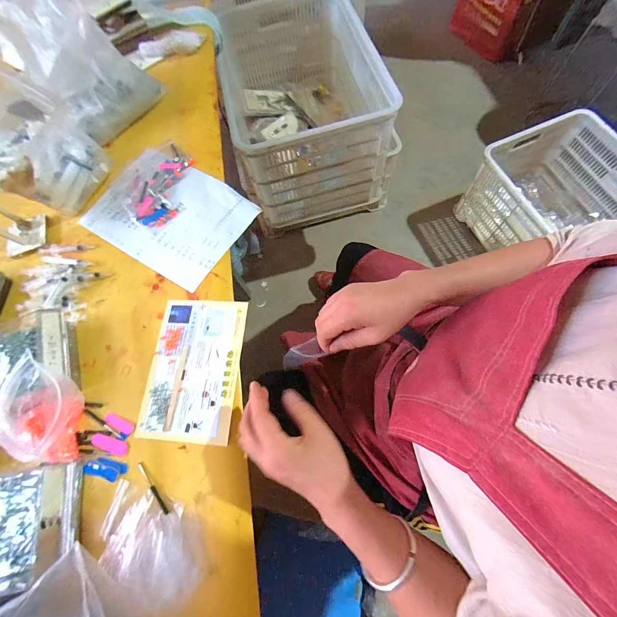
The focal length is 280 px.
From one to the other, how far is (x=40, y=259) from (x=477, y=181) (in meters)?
1.30

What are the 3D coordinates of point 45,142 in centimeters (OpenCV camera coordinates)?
(-49.3, -31.2, 53.3)

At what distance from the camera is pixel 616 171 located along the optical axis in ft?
3.27

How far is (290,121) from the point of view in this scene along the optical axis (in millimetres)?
1014

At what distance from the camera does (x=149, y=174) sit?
21.46 inches

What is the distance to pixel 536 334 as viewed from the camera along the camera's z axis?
0.728ft

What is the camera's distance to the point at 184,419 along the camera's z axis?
0.40 meters

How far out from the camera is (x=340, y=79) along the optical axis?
1056 mm

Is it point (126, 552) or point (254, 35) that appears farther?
point (254, 35)

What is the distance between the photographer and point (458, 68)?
1.48 m

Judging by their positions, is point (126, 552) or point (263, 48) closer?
point (126, 552)

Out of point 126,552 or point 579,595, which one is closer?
point 579,595

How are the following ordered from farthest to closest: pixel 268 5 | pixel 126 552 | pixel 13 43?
pixel 268 5
pixel 13 43
pixel 126 552

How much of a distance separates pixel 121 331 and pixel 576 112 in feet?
4.89

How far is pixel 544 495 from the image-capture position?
0.556 ft

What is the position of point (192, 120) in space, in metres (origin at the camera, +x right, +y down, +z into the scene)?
(-0.253, -0.410, 0.620)

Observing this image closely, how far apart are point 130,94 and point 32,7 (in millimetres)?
169

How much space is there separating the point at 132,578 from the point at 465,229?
1.41 m

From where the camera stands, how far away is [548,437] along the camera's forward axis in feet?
0.61

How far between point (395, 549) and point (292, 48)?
1.49 m

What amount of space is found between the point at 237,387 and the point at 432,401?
264mm

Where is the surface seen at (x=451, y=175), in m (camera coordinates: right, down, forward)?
(0.777, -0.722, 1.549)

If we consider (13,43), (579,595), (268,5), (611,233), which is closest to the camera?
(579,595)
